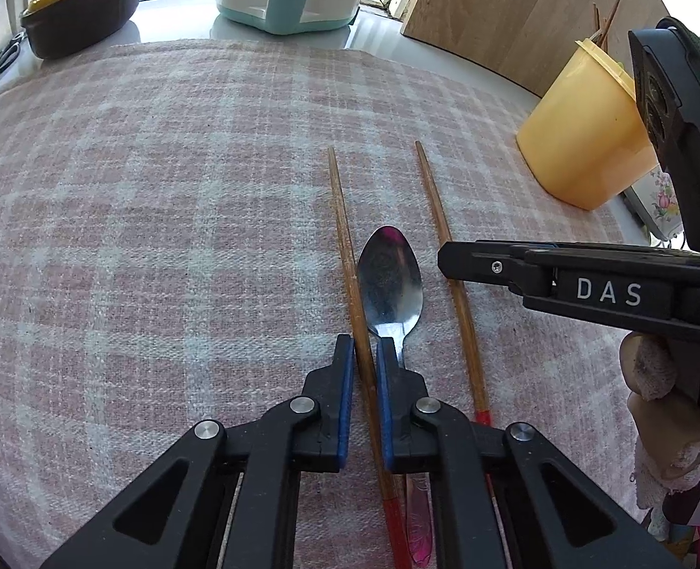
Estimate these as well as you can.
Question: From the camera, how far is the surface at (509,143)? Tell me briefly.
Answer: Roughly 251 mm from the viewpoint.

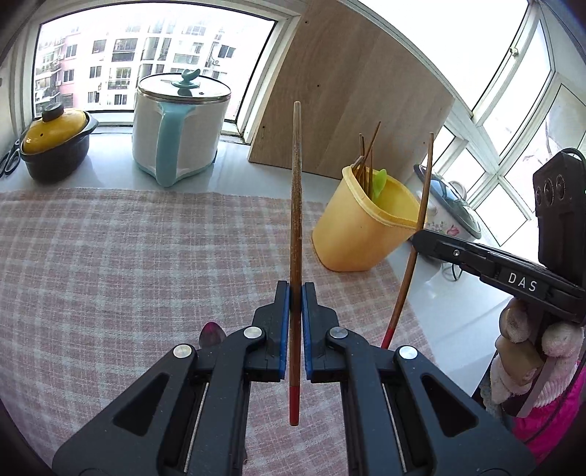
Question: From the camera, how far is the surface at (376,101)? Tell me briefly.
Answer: Roughly 452 mm from the viewpoint.

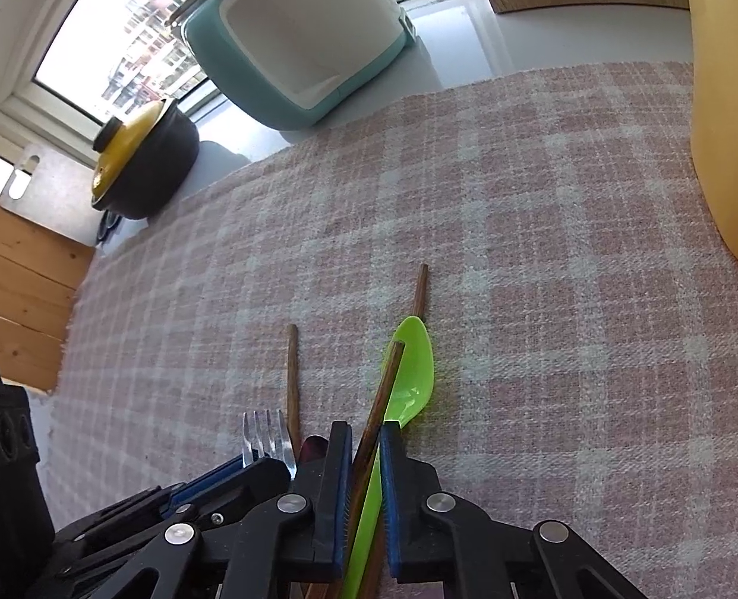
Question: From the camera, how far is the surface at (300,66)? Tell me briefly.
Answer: Roughly 221 mm from the viewpoint.

